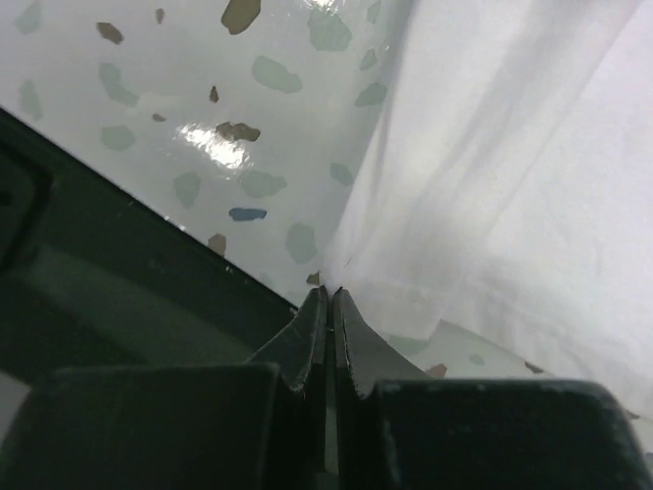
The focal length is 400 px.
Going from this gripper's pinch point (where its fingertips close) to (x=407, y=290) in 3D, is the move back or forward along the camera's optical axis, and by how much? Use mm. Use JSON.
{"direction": "forward", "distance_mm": 34}

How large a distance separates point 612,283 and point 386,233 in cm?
10.8

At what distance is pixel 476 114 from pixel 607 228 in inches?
3.07

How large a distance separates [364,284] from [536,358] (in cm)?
9.3

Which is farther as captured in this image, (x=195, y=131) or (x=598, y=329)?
(x=598, y=329)

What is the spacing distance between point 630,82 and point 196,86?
17.4 cm

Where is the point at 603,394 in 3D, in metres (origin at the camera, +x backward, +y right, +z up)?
(-0.033, 0.022, -0.012)

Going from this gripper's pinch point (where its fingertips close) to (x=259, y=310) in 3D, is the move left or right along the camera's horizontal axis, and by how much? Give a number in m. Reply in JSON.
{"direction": "left", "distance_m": 0.033}

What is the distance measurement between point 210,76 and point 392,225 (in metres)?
0.097

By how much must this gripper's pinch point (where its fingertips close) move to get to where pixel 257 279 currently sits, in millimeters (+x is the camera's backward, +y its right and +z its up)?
(-35, -34, 5)

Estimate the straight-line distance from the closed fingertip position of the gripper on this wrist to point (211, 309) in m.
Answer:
0.067

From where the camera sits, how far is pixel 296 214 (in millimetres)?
176

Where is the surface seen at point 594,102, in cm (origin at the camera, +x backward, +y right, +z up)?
(-16.0, 10.5, 6.0)

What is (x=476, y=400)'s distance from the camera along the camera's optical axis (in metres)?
0.032

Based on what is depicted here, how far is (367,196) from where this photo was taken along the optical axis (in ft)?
0.568

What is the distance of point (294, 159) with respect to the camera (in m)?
0.169

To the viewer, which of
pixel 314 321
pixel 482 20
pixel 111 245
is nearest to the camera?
pixel 314 321

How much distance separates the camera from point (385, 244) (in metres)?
0.178

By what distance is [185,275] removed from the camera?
0.182 metres

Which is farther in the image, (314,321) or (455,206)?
(455,206)

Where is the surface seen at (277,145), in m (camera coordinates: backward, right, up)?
(-0.167, -0.024, 0.044)

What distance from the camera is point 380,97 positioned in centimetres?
16.1

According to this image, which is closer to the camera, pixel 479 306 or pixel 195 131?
pixel 195 131

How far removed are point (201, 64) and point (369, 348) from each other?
13.3 cm

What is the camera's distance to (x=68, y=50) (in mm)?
158

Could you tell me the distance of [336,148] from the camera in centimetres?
16.7

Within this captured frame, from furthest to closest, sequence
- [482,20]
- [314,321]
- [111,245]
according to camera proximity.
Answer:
[111,245]
[482,20]
[314,321]
